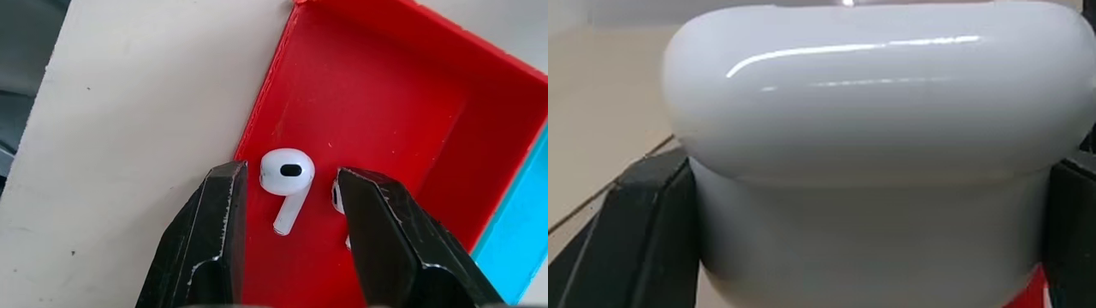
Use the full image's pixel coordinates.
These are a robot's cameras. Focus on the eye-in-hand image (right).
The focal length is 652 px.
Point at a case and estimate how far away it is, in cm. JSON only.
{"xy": [881, 154], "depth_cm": 7.6}
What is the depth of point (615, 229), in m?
0.07
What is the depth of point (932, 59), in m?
0.07
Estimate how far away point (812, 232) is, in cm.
8.8
